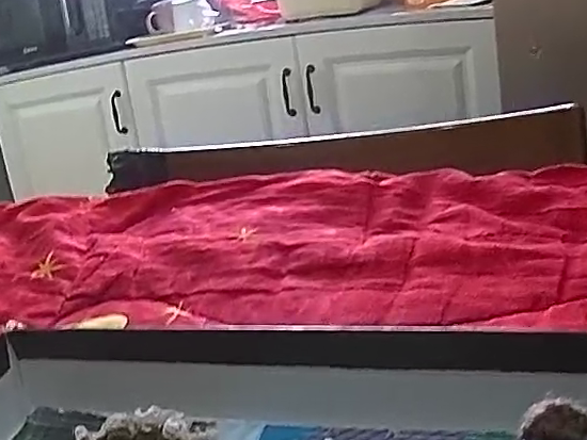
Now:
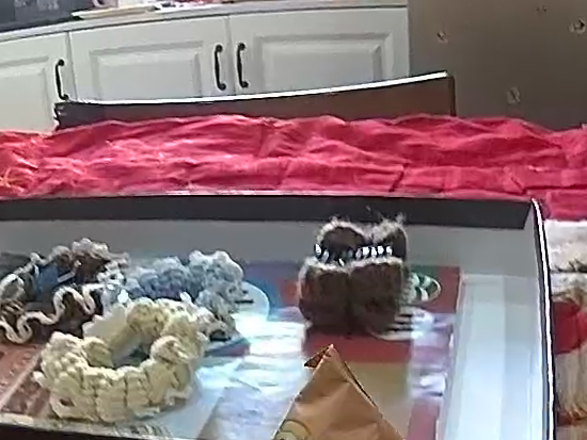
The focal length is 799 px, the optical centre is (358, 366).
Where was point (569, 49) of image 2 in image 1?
out of view
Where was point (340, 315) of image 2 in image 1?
out of view
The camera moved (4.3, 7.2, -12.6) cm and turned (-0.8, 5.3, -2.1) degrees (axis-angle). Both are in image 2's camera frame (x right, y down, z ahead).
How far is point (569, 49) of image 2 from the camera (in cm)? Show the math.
In image 1: out of view, so can't triangulate
Depth by eye ~ 133.0 cm
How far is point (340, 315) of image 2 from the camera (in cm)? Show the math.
In image 1: out of view, so can't triangulate
Depth by eye ~ 33.3 cm
